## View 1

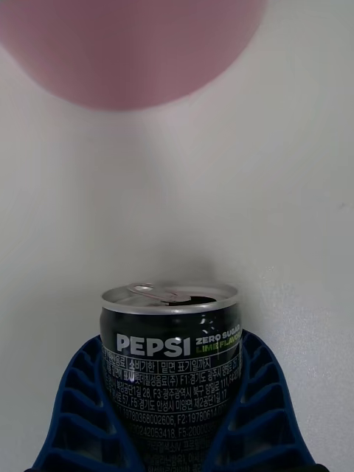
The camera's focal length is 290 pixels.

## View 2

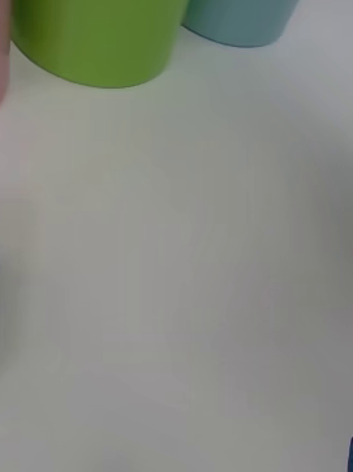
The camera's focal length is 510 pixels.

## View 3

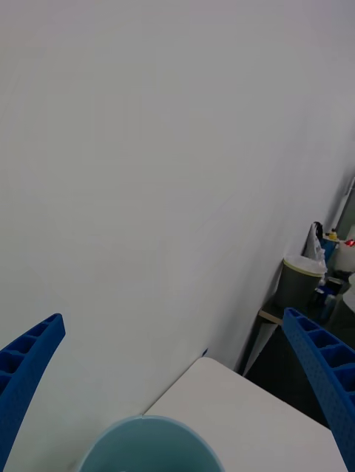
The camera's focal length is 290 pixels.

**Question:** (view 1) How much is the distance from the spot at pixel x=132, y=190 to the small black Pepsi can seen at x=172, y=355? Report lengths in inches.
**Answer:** 3.5 inches.

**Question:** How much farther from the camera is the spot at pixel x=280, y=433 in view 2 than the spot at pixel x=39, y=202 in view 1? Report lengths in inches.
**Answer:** 5.7 inches.

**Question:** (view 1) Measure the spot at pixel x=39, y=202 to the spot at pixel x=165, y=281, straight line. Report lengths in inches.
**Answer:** 3.2 inches.

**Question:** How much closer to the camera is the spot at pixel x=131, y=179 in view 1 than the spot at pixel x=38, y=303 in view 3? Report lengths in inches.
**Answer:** 5.7 inches.

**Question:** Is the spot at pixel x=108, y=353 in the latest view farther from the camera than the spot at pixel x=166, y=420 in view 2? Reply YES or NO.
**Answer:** YES.

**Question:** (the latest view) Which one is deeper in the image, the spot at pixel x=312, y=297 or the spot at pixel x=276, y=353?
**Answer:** The spot at pixel x=276, y=353.

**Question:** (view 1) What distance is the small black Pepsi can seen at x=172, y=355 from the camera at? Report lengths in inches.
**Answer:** 3.6 inches.

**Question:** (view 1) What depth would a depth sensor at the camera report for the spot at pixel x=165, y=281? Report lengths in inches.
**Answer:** 5.7 inches.

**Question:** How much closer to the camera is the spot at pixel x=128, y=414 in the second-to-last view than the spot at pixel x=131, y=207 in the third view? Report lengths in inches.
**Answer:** 3.2 inches.

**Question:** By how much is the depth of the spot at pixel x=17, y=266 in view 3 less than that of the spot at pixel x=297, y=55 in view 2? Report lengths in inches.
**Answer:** 12.1 inches.

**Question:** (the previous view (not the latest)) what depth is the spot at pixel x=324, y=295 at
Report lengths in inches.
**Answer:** 14.7 inches.

